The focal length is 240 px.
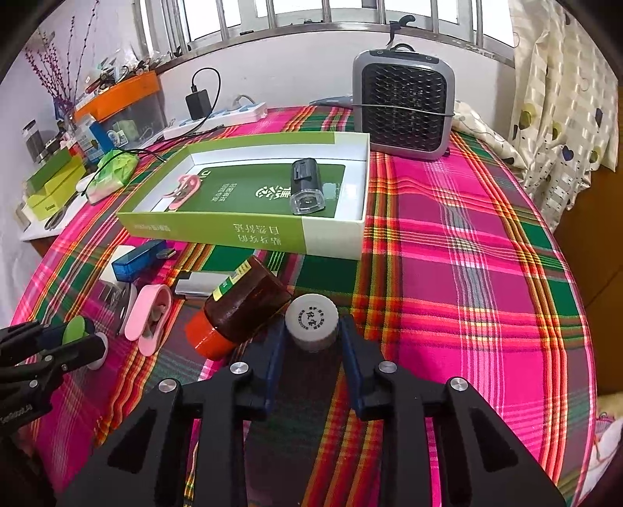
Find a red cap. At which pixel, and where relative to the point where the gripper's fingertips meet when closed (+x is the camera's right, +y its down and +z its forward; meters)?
(211, 337), offset (-0.050, 0.001, -0.022)

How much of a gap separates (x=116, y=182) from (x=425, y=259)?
0.46 meters

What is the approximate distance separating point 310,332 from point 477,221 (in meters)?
0.18

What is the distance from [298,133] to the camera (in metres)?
0.24

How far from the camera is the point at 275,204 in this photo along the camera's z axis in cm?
20.7

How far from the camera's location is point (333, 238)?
14.9 centimetres

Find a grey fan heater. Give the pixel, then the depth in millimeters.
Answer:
[402, 113], 209 millimeters

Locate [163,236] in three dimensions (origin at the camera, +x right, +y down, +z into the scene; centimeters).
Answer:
(-13.6, -2.4, 19.1)

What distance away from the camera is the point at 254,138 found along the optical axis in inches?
9.82

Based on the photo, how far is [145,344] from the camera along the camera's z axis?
0.12 meters

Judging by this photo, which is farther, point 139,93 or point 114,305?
point 139,93

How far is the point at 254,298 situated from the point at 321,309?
0.03 m

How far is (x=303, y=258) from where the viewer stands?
0.544 ft

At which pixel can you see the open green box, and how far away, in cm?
[218,234], 17.0 cm

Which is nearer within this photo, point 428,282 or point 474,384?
point 474,384

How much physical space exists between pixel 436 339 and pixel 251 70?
2.302 feet

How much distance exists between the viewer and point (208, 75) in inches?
19.00

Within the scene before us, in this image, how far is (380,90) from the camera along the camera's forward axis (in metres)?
0.20

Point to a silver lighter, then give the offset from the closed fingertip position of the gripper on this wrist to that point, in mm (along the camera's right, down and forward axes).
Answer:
(199, 283), offset (-75, -22, 18)

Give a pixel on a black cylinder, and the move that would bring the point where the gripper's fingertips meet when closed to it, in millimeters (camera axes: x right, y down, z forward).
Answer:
(306,187), offset (-4, -94, 52)

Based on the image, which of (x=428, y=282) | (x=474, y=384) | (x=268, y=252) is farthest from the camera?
(x=268, y=252)

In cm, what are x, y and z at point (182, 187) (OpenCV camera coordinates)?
(-13.7, -7.9, 22.2)

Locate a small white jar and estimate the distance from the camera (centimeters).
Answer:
(312,320), 11.4 centimeters
